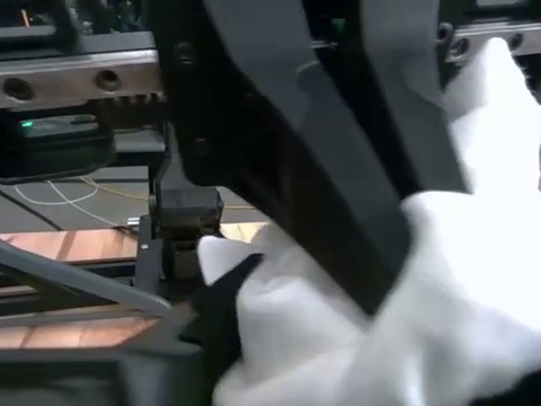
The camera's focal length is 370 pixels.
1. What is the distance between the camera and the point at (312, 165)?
6.3 cm
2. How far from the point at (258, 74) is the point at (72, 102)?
6.5 cm
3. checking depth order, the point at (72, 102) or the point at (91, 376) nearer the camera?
The point at (91, 376)
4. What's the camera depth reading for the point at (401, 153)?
6.0 cm
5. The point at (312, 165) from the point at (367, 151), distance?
1.0 cm
